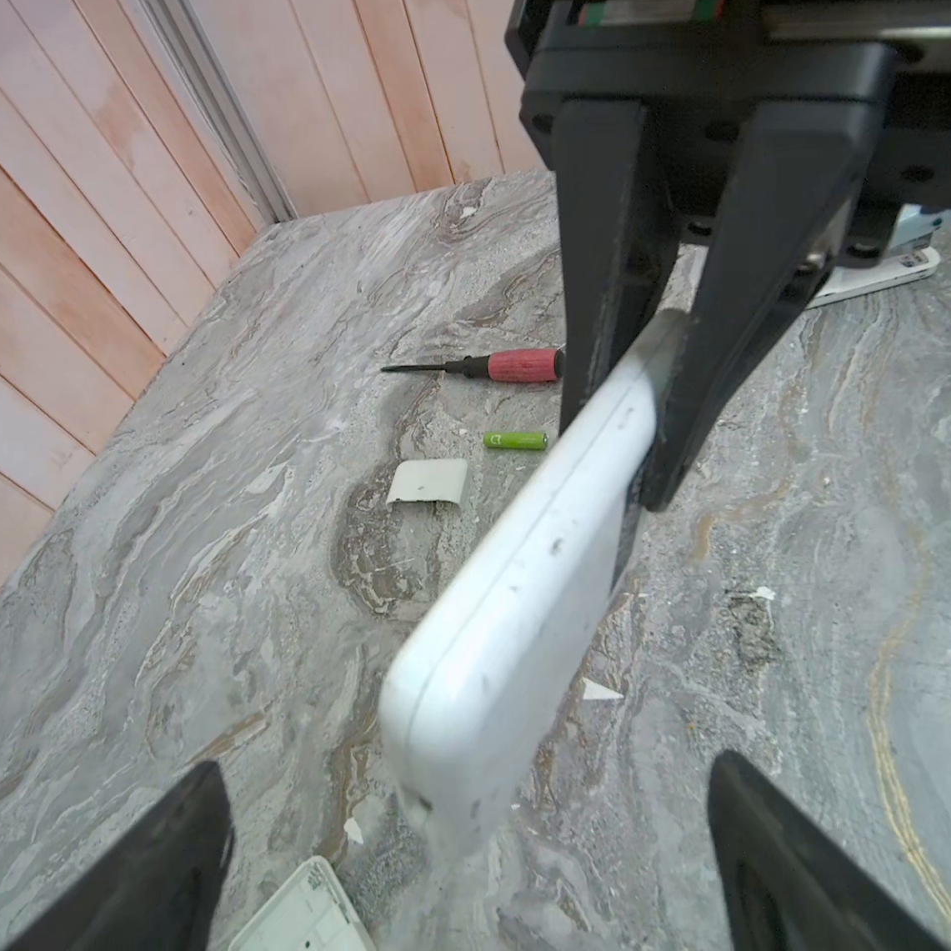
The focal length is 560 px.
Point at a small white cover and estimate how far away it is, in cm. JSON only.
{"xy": [427, 480], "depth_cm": 37.3}
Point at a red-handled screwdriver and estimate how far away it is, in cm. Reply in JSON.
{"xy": [488, 365], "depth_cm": 42.4}
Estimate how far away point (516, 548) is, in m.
0.094
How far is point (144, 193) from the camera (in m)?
0.629
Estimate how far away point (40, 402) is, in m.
0.519
